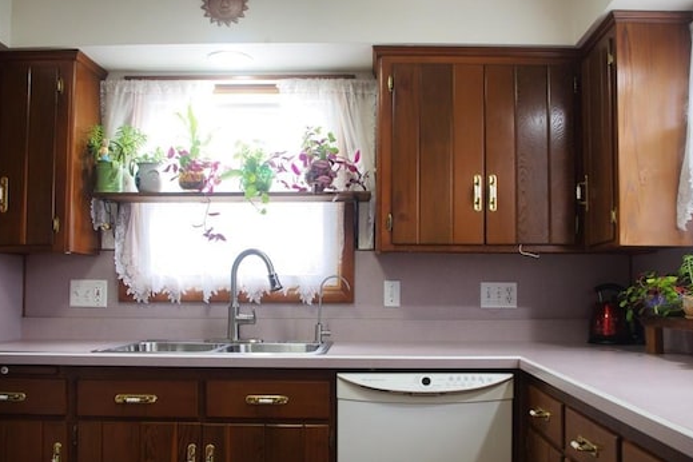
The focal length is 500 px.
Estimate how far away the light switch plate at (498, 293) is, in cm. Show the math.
Endpoints: (480, 294), (517, 294)
Physical size ~ 18.3 cm
Size in pixels = 517 - 480 = 37 px
Depth = focal length * physical size / size in pixels = 500 * 18.3 / 37 = 247.3 cm
